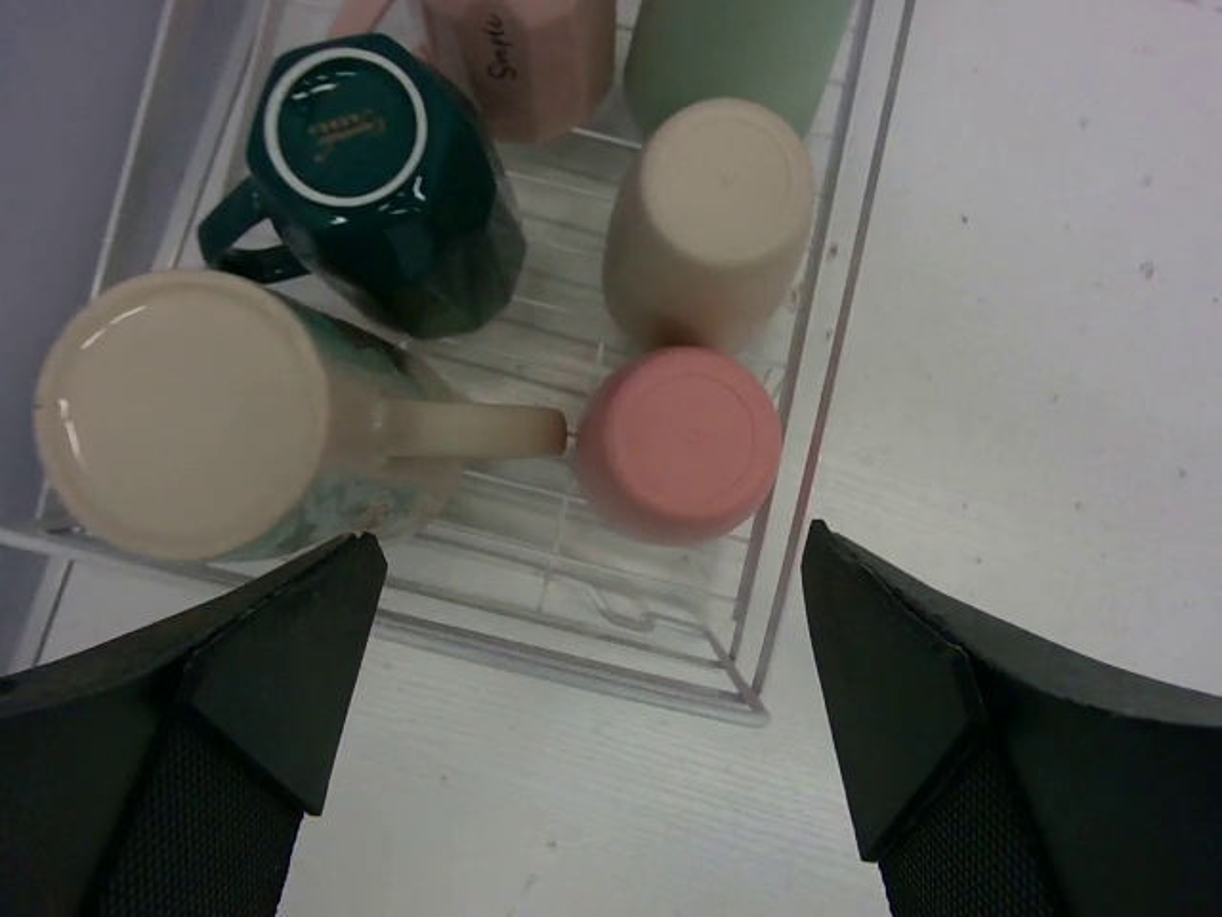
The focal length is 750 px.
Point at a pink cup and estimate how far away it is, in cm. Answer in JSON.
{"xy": [680, 430], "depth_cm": 21.4}
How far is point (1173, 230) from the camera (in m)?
0.376
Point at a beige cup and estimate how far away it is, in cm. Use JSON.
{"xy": [218, 421], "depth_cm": 17.9}
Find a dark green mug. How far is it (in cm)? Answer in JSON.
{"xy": [379, 182], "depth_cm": 21.0}
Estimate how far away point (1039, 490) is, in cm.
37.0
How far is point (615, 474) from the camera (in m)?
0.215
